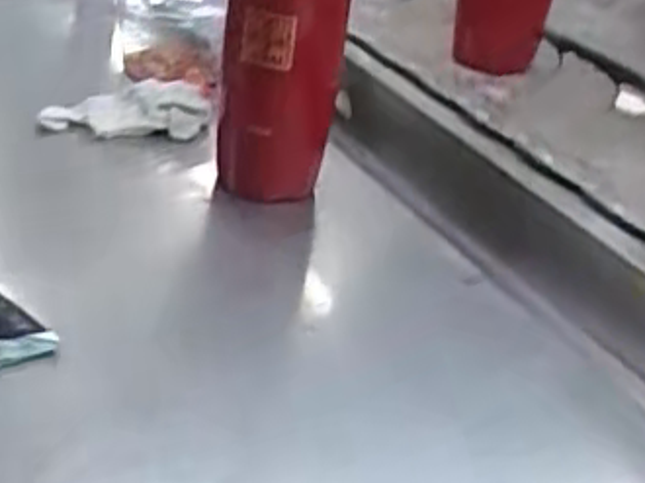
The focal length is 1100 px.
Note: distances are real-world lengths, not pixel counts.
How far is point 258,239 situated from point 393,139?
5.43 inches

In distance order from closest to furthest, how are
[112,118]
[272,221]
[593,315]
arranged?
[593,315], [272,221], [112,118]

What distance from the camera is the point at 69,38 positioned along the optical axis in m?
1.340

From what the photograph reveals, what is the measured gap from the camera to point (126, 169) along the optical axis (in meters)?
0.897

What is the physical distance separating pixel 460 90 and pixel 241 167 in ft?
0.763

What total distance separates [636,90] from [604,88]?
0.027 m

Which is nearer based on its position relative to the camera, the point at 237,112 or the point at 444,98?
the point at 237,112

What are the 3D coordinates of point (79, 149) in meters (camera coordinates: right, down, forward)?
(-0.197, -0.075, 0.875)

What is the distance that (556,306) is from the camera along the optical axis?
688 millimetres

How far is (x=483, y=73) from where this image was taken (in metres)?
1.011

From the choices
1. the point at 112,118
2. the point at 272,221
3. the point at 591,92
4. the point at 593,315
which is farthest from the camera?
the point at 591,92

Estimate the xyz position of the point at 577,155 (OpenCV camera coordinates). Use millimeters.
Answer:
(194, -66, 857)

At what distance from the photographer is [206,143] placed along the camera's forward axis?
906 millimetres

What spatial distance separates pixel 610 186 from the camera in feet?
2.670

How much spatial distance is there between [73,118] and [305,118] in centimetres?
19.3

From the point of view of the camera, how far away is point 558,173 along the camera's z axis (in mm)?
818

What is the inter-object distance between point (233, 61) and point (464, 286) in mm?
230

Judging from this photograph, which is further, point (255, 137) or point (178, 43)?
point (178, 43)

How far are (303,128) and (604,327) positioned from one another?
0.855ft

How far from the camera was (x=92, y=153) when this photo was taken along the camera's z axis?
88.2 centimetres

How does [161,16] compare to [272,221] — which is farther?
[161,16]

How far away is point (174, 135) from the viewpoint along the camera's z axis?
2.909ft

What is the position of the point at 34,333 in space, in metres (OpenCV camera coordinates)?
(-0.152, 0.049, 0.570)
